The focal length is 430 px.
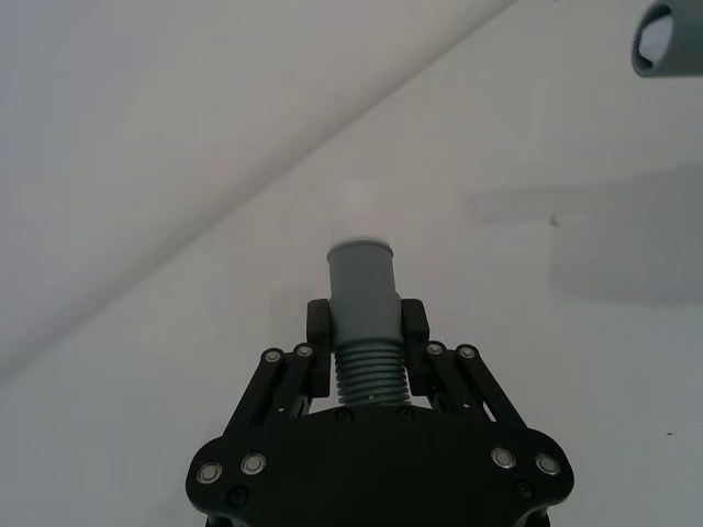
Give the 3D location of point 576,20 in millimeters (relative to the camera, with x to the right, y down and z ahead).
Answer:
(236, -256, 446)

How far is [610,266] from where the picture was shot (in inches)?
9.14

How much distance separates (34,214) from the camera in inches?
9.79

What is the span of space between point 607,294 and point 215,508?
0.687ft

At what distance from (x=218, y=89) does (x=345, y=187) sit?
113 millimetres

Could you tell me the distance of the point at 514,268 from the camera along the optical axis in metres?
0.23

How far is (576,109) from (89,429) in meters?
0.38

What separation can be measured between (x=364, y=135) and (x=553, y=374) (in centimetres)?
22.3

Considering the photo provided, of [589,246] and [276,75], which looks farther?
[276,75]

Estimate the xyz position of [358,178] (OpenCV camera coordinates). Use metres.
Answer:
(0.006, -0.060, 0.300)

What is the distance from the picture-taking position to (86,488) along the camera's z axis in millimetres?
178

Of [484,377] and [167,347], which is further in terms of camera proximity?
[167,347]

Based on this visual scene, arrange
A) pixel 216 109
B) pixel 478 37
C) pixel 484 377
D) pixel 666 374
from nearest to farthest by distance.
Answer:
pixel 484 377 < pixel 666 374 < pixel 216 109 < pixel 478 37

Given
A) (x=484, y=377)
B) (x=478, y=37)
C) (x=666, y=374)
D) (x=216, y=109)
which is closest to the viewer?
(x=484, y=377)

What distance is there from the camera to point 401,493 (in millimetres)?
91

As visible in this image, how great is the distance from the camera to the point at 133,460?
0.18 m

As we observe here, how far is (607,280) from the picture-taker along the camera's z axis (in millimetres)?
226

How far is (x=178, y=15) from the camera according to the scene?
256 mm

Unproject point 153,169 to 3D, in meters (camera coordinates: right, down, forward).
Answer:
(-0.134, -0.065, 0.292)

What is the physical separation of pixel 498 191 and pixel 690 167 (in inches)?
5.05

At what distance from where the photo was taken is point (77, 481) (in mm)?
181

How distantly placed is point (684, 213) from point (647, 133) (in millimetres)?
85
